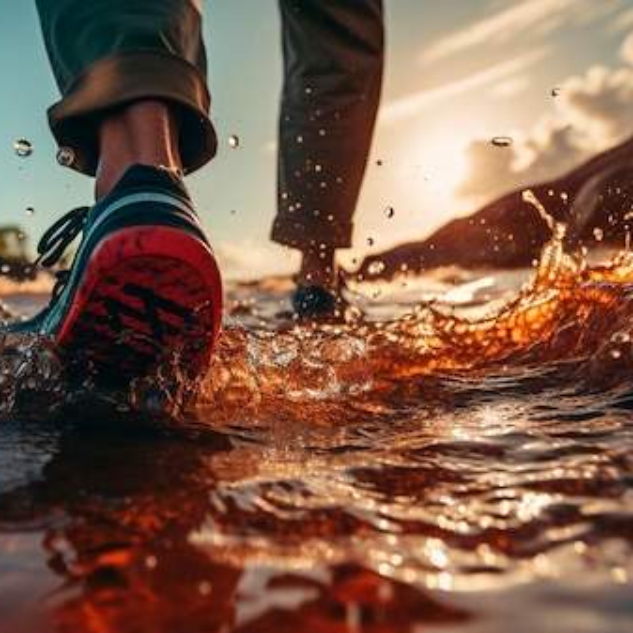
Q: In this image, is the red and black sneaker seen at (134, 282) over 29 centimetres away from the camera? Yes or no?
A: Yes
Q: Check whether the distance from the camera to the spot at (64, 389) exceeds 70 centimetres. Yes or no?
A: No
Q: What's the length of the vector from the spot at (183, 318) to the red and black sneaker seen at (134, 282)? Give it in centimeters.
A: 4.3 centimetres
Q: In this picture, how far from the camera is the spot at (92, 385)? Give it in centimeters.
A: 55.5 centimetres
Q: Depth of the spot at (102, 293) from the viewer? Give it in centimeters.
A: 49.6 centimetres
